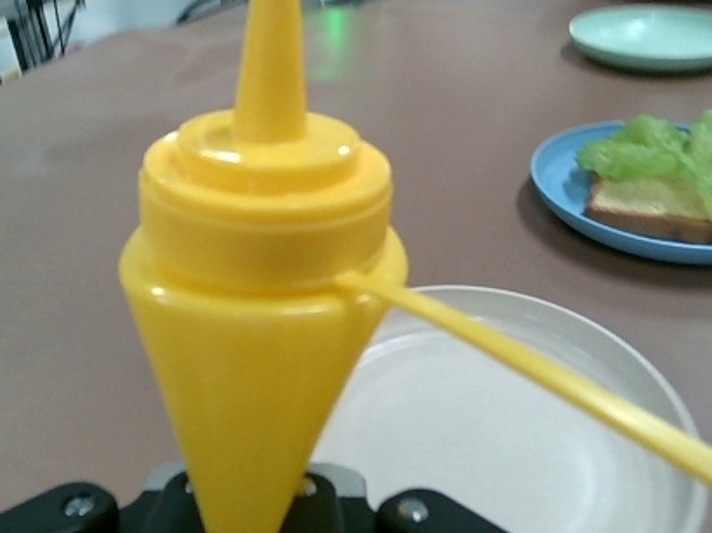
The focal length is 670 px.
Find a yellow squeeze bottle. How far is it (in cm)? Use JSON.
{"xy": [266, 198], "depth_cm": 8.9}
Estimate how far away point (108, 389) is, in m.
0.379
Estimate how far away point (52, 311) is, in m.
0.446
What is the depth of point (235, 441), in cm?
9.8
